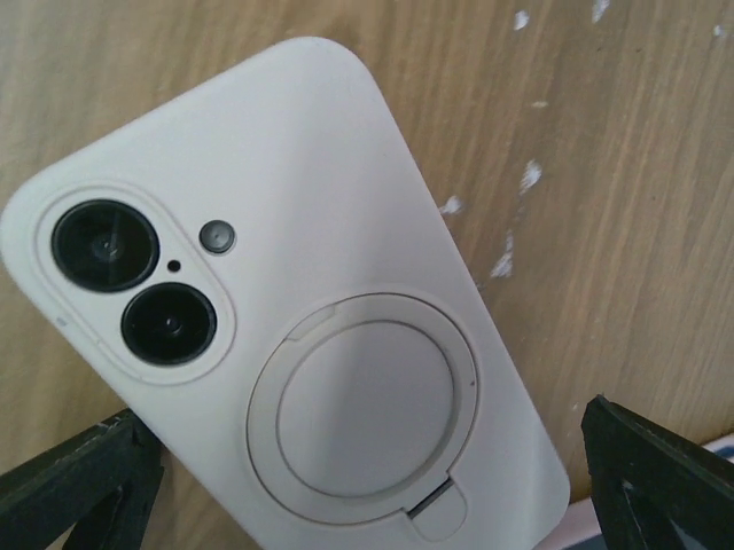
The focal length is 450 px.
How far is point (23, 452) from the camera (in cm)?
8.9
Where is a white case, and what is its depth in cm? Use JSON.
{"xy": [356, 413], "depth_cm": 10.0}
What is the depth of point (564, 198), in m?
0.13
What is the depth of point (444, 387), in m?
0.11
